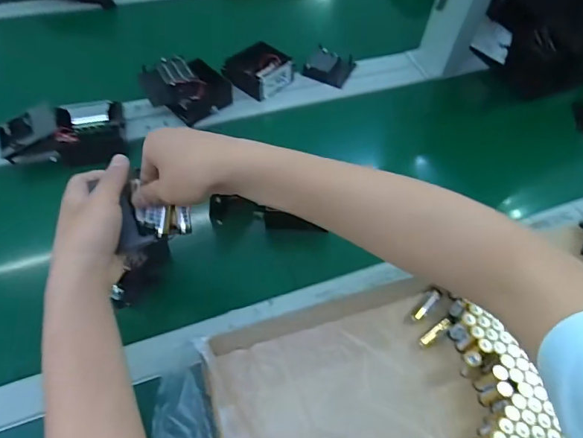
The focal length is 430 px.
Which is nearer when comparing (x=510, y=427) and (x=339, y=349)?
(x=510, y=427)

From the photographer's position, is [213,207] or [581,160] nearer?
[213,207]

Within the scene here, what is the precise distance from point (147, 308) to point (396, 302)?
29.8 centimetres

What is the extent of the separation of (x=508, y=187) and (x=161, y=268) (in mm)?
718

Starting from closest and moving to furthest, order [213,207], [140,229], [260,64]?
1. [140,229]
2. [213,207]
3. [260,64]

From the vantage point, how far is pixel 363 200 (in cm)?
33.8

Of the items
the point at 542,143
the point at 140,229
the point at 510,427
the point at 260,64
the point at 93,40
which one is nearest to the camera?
the point at 510,427

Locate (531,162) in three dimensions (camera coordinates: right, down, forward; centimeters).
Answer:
(46.7, -11.1, 82.8)

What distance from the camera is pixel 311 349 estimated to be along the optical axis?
45.5 centimetres

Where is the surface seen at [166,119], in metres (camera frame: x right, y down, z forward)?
(-0.189, -0.150, 0.642)

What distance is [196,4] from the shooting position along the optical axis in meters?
0.90

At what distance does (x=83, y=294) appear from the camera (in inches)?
13.70

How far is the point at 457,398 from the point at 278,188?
0.28 m

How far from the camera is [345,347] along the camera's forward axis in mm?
456

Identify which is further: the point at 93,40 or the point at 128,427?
the point at 93,40

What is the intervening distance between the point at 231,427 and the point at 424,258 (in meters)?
0.24

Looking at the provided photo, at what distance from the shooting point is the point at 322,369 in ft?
1.46

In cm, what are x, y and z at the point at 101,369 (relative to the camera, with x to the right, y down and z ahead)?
(-15.2, 12.0, 34.1)

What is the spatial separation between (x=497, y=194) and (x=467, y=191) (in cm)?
5.9

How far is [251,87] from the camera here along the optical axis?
692 millimetres

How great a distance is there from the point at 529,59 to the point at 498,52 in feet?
0.17

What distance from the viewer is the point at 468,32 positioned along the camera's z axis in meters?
0.71

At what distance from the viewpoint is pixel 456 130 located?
2.906 feet
